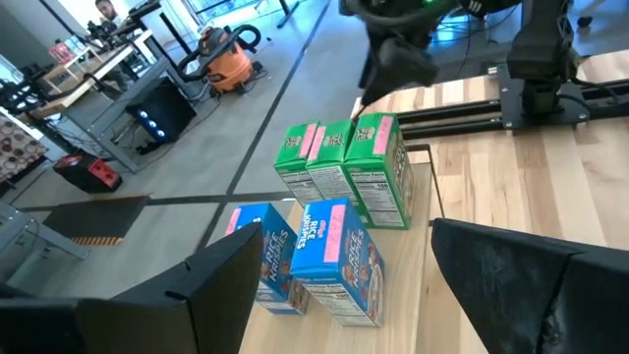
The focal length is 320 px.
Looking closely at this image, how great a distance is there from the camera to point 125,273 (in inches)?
84.14

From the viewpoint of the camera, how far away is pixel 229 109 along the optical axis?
318.4 cm

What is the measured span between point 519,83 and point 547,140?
14.8 cm

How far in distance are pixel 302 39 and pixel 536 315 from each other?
3919 mm

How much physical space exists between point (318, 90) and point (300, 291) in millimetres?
2529

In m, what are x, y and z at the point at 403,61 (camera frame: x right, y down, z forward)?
(0.080, -0.111, 0.297)

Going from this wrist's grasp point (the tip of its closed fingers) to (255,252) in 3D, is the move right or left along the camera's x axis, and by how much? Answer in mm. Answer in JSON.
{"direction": "left", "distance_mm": 29}

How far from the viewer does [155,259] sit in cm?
211.0

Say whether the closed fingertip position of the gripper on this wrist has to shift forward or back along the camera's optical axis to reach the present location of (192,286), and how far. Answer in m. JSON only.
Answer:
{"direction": "back", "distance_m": 0.047}

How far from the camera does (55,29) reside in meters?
2.85

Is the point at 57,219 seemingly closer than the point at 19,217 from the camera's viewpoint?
No

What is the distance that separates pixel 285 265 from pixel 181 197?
2.39m

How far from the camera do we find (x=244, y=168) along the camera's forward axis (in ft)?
7.89

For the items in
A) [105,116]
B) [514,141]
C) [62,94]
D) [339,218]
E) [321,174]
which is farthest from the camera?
[105,116]

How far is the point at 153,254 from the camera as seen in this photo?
2.15m

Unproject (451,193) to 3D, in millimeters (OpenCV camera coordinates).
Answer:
(238, 23, 564)

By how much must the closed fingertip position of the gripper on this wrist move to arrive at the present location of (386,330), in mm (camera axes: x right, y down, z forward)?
(58, 130, 204)

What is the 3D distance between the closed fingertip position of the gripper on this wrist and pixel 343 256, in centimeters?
15.4

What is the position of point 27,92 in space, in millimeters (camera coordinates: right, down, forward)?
(-2508, -752, 2713)

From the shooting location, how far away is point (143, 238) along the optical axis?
2317mm

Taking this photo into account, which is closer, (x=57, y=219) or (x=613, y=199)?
(x=613, y=199)

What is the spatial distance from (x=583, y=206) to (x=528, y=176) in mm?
89

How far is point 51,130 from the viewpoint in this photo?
9.505 ft

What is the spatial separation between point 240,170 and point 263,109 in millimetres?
757

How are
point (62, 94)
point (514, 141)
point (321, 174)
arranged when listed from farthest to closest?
point (62, 94) → point (514, 141) → point (321, 174)

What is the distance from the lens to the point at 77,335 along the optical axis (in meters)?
0.04

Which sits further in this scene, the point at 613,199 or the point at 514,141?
the point at 514,141
